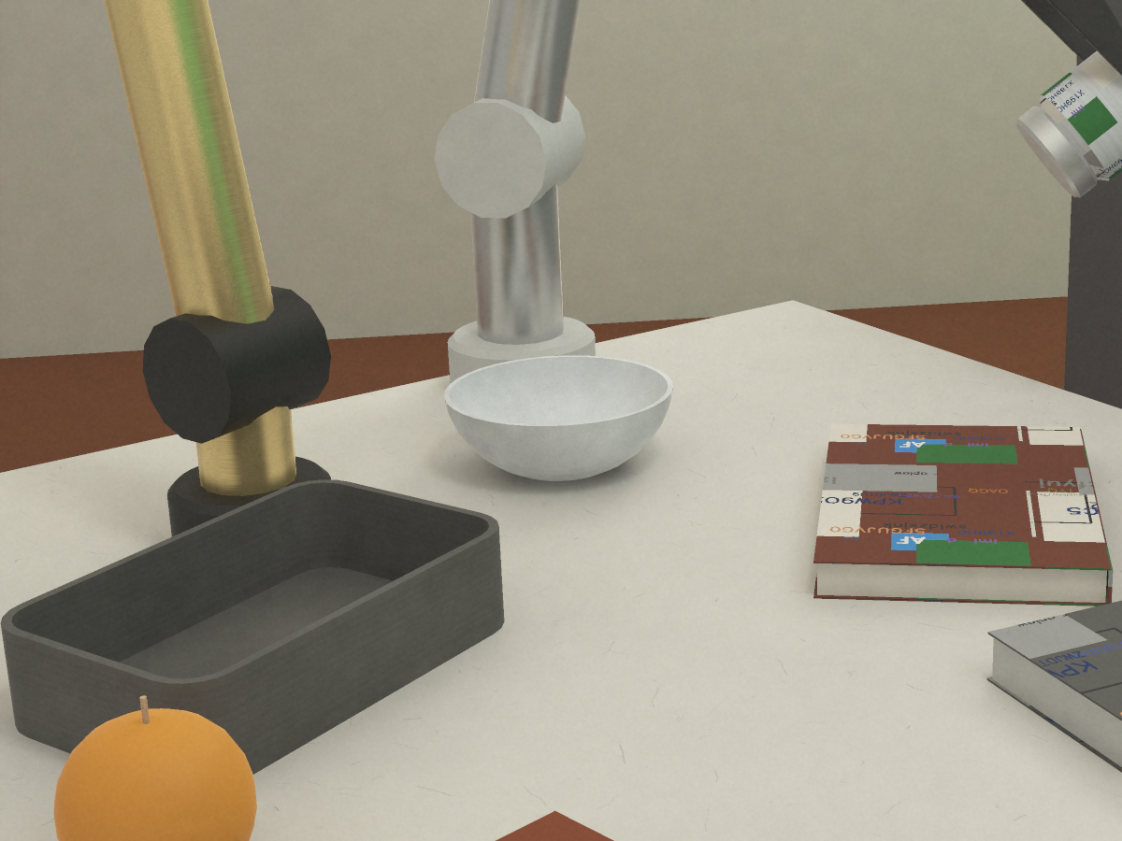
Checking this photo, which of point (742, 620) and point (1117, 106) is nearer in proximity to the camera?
point (742, 620)

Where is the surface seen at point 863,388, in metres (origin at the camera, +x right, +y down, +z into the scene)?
(0.191, -0.020, 1.279)

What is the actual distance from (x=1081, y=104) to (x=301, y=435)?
496 mm

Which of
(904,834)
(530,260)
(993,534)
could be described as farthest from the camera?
(530,260)

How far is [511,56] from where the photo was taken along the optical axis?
4.000 feet

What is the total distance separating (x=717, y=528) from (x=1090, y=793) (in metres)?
0.316

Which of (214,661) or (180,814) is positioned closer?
(180,814)

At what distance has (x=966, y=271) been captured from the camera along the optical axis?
13.311 ft

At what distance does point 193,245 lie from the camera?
1008 mm

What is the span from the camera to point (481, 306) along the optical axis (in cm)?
128.5

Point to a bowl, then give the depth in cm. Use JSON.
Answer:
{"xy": [559, 403], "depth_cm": 121.3}

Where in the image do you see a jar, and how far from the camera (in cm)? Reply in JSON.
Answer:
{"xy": [1079, 126], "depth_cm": 111.5}

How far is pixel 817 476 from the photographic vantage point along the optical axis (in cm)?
113.3

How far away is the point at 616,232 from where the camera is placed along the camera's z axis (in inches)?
157.03

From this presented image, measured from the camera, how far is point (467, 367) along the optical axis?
4.195ft

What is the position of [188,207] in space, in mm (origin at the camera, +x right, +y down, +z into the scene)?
(-184, -105, 1004)

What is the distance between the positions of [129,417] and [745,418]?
99.63 inches

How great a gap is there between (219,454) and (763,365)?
16.91 inches

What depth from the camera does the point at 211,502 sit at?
3.398ft
